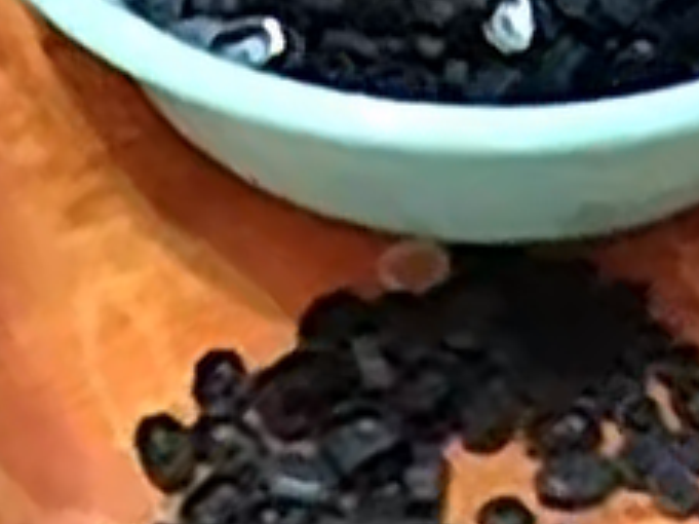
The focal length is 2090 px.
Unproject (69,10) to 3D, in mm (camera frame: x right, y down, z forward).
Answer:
(-70, -63, 547)

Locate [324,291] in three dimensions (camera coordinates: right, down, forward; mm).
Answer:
(-7, 8, 596)

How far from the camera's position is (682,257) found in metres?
0.609

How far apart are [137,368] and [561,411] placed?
118mm

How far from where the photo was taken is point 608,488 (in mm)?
551

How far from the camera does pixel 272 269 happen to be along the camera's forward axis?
0.605 meters

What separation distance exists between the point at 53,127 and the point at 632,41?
17.7cm

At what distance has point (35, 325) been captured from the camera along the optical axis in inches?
23.82

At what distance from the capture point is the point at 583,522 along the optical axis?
545 mm

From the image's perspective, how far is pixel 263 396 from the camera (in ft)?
1.883

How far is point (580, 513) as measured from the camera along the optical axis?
54.7 cm

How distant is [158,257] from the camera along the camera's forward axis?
61.5 cm

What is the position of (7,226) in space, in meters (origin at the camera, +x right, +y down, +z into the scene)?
(-0.099, -0.010, 0.630)

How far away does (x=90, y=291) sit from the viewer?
0.612m

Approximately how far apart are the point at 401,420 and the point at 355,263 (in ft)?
0.199
